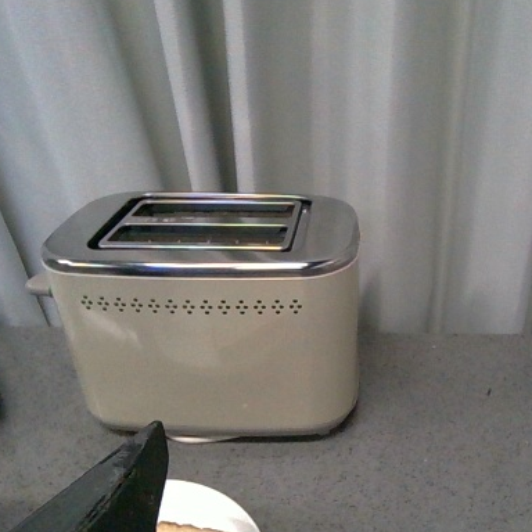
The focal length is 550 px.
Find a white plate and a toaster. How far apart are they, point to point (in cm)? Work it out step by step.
White plate: at (190, 503), depth ≈ 42.4 cm
Toaster: at (208, 305), depth ≈ 41.5 cm
Offset across the image ≈ 15.4 cm
Depth offset = 42.4 − 41.5 = 0.9 cm
Distance = √(offset across the image² + depth offset²) = √(15.4² + 0.9²) = 15.4 cm
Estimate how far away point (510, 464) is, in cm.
47.2
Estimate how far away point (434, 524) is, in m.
0.421
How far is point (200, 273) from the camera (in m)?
0.401
